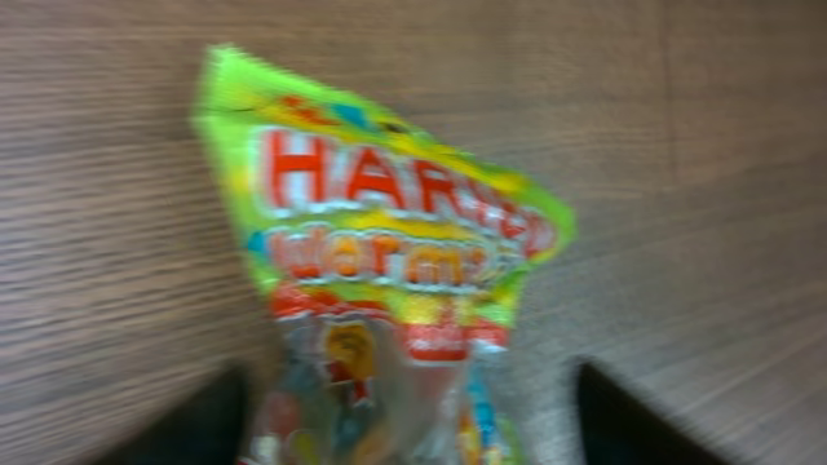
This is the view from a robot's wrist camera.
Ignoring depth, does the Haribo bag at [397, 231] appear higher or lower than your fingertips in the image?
higher
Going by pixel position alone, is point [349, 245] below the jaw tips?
no
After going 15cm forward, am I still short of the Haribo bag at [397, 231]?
no
